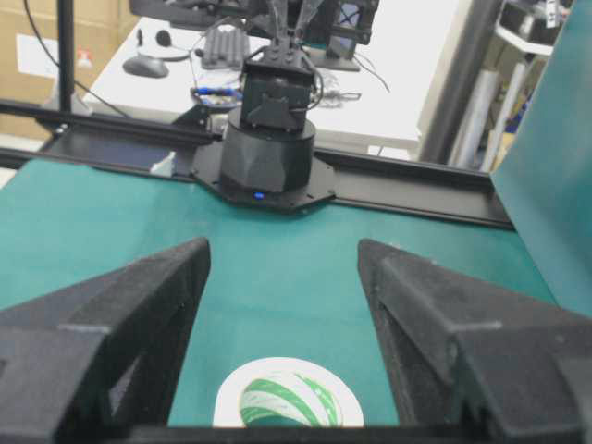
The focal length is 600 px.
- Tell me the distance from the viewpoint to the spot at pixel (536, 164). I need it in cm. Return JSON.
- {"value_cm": 88}
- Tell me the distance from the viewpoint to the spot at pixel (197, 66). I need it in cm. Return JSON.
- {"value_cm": 147}
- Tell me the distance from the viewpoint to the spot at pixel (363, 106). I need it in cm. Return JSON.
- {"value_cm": 150}
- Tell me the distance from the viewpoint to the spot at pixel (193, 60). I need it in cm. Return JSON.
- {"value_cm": 150}
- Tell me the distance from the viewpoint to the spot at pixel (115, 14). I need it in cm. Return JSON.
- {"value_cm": 240}
